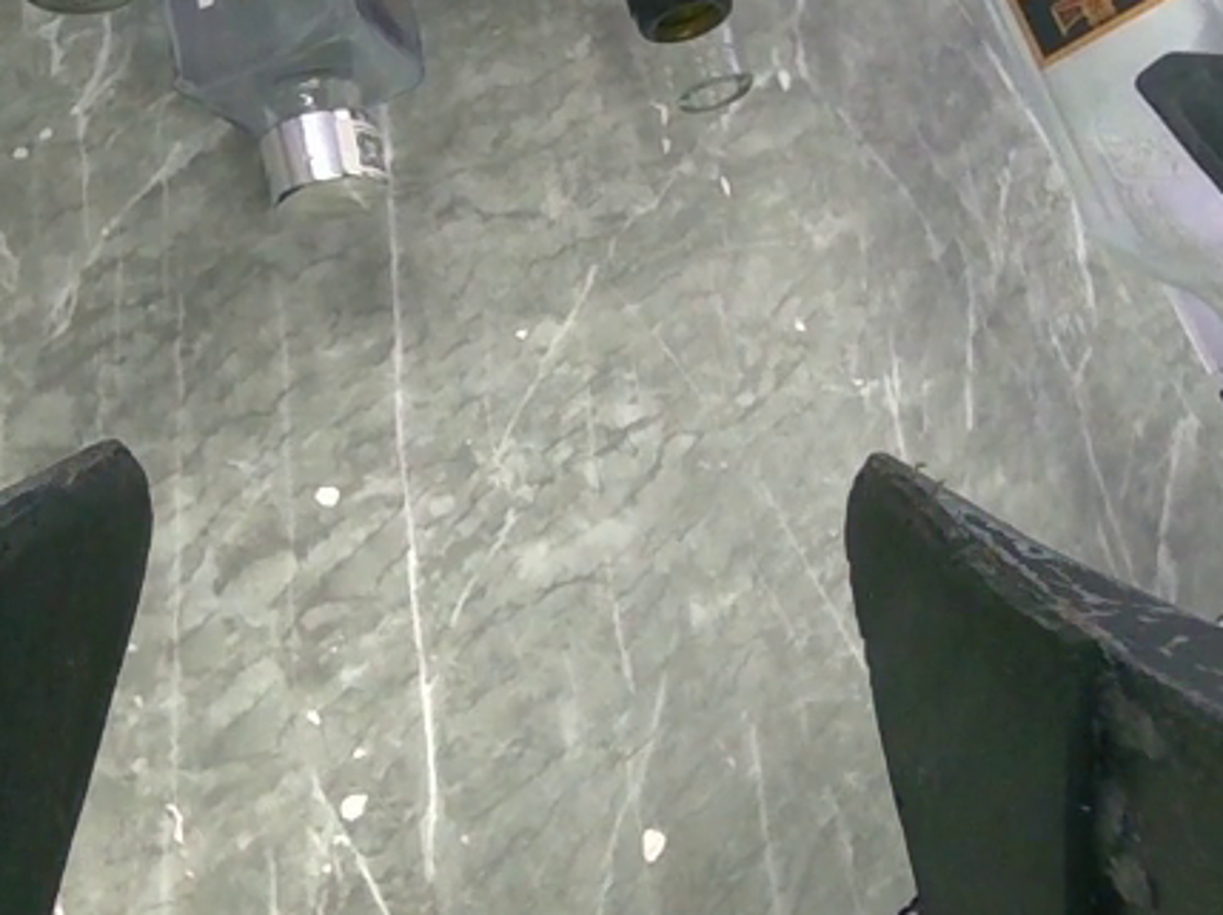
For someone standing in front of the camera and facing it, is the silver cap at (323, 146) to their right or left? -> Right.
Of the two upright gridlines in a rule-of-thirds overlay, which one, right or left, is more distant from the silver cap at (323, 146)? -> Right.
